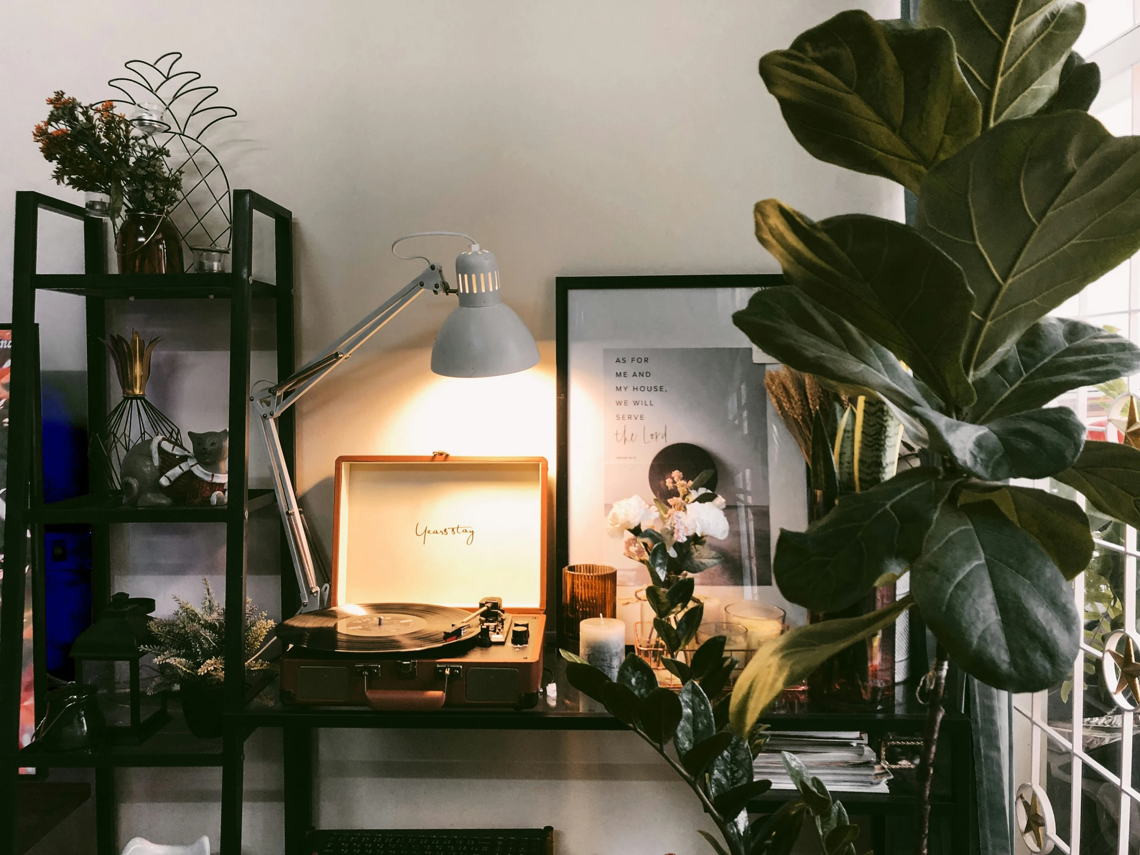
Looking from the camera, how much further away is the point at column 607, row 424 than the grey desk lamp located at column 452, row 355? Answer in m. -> 0.21
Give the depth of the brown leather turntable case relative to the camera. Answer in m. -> 1.57
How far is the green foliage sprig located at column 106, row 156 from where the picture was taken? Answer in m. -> 1.43
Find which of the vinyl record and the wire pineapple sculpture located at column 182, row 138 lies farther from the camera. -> wire pineapple sculpture
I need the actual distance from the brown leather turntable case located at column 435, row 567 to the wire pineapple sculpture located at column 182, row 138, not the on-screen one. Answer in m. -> 0.83
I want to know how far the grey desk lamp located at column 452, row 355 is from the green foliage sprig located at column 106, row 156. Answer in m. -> 0.61
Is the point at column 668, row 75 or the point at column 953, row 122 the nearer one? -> point at column 953, row 122
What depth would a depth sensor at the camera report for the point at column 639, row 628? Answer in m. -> 1.51
